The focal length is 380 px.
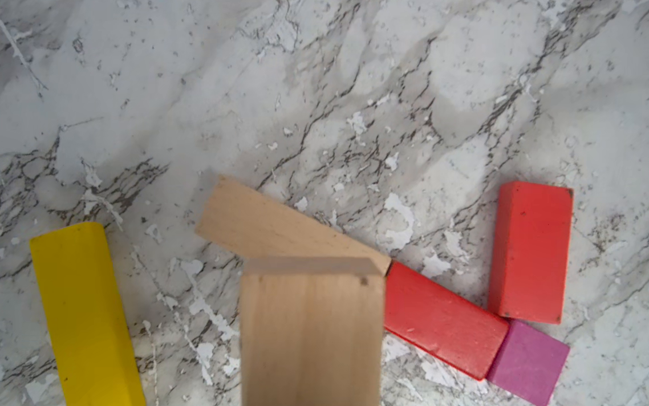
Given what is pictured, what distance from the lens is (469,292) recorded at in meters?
0.20

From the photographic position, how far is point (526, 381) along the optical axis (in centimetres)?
18.0

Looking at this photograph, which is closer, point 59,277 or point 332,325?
point 332,325

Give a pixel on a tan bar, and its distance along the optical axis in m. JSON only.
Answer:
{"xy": [311, 349], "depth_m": 0.077}

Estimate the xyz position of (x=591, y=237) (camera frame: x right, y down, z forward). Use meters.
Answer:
(0.135, 0.017, 0.204)

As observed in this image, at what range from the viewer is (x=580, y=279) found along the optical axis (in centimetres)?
20.2

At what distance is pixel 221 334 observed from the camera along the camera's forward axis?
0.613 ft

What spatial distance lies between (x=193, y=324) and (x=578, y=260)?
19.7cm

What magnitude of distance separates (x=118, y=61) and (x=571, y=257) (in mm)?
250

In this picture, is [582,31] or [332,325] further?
[582,31]

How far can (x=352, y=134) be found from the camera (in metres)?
0.20

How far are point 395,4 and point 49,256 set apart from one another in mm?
207

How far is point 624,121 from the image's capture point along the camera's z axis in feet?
0.69

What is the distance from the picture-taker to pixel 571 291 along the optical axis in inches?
7.89

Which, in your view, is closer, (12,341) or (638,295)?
(12,341)

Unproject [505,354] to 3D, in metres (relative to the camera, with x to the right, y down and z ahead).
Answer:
(0.083, 0.066, 0.180)

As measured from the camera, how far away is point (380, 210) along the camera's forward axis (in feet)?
0.65

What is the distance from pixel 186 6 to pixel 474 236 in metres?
0.19
